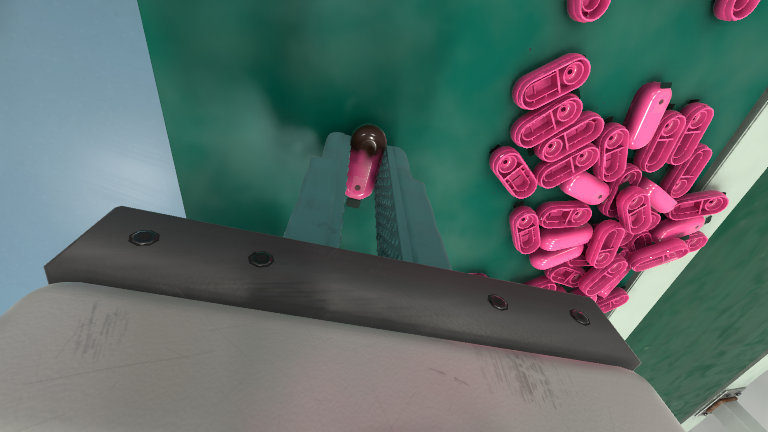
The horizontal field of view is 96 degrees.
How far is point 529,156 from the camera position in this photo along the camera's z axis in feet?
0.719

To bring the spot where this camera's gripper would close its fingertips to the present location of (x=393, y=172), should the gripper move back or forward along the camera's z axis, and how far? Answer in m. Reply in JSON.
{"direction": "back", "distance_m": 0.033}

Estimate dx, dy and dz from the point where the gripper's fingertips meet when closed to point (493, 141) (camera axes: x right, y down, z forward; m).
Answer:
(0.077, -0.016, 0.028)

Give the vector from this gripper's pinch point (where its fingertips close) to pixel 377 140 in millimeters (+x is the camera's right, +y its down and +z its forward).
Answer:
(8, -8, -15)

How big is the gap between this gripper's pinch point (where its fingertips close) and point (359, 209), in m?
0.044

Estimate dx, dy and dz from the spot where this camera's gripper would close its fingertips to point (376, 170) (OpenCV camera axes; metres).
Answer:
(0.007, 0.006, -0.005)

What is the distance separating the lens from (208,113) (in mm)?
170

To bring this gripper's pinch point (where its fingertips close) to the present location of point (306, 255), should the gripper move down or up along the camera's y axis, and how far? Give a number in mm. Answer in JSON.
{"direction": "down", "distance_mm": 37}

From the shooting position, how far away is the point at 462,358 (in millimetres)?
59

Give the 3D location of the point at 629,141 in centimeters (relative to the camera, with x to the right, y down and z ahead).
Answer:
(15.4, -4.7, 21.9)

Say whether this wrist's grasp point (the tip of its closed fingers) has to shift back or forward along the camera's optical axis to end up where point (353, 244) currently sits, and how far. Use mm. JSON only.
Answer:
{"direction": "forward", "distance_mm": 52}

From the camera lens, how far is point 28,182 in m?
0.883

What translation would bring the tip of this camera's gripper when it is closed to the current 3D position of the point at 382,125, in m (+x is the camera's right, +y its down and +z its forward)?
(0.010, -0.021, 0.008)

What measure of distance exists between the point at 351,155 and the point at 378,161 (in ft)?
0.045

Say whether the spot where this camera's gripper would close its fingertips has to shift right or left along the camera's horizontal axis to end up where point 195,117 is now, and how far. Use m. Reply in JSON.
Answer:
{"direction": "left", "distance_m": 0.081}

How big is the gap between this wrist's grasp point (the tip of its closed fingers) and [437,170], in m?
0.054

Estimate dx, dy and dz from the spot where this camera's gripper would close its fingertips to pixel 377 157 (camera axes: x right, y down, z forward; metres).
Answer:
(0.008, 0.000, -0.010)

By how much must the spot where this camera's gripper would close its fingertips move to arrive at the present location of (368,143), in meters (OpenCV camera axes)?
(0.003, -0.006, -0.014)

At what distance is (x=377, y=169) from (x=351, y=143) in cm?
1.9

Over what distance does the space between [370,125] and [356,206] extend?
44 mm
